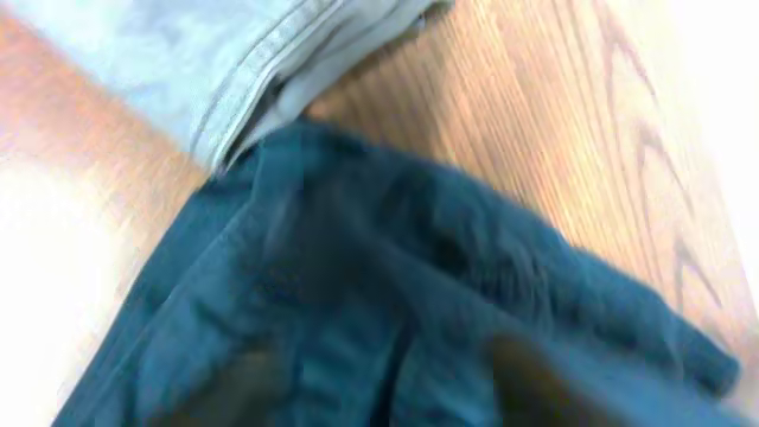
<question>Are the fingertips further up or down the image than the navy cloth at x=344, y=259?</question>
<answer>Down.</answer>
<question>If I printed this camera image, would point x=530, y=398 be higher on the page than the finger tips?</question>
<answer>No.</answer>
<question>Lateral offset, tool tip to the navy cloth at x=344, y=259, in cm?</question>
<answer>1.7 cm to the left.</answer>
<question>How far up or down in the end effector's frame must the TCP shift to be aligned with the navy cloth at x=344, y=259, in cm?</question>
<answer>2.4 cm down.</answer>
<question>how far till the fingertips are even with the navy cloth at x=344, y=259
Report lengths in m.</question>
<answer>0.078 m.</answer>
